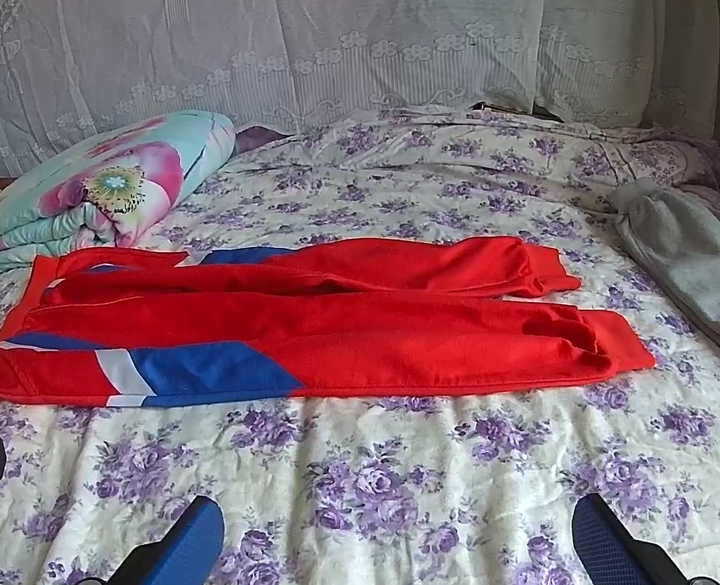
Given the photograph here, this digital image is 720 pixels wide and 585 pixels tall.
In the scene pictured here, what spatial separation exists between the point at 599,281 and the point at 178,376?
0.436m

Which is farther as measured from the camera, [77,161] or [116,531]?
[77,161]

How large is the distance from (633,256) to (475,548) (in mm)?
490

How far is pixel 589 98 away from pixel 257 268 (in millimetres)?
710

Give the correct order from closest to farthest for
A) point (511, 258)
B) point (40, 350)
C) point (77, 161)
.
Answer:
point (40, 350)
point (511, 258)
point (77, 161)

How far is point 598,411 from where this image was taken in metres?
0.278

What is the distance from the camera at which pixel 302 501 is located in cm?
22.4

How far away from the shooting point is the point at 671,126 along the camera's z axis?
0.699 meters

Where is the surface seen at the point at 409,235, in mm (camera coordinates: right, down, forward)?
(60, -72, 536)

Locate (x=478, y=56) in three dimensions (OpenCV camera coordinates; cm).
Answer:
(19.8, -44.0, 68.5)

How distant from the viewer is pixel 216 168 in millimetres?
772

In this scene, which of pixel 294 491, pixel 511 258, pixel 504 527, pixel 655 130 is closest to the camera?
pixel 504 527

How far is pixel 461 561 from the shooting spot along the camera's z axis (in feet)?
0.608

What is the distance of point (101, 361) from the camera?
11.40 inches

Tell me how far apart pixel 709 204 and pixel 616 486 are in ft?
2.105

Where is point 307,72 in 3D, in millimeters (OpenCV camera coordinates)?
(-109, -436, 771)

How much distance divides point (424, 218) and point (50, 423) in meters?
0.492

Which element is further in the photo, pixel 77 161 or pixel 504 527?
pixel 77 161

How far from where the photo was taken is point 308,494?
0.227 metres

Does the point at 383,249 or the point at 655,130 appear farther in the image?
the point at 655,130

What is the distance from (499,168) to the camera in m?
0.667

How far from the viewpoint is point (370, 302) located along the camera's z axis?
0.365m

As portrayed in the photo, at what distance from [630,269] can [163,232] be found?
24.79 inches
